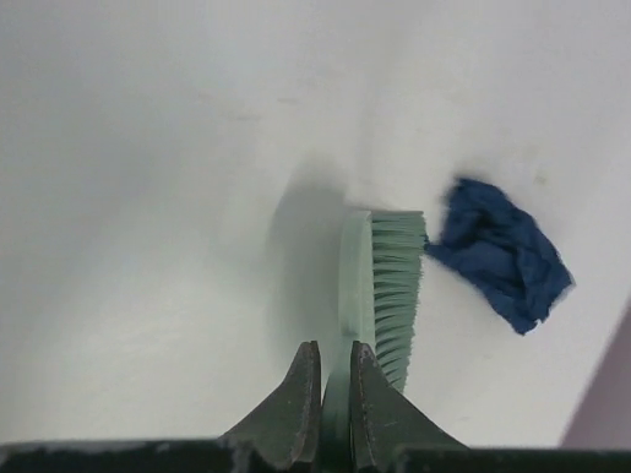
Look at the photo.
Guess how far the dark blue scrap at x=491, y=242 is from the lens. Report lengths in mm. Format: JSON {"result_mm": 308}
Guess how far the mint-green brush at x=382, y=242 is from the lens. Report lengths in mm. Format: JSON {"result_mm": 258}
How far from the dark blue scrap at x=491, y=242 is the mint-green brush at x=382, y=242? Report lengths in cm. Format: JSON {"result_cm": 9.0}
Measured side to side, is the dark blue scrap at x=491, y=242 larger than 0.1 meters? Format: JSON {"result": false}
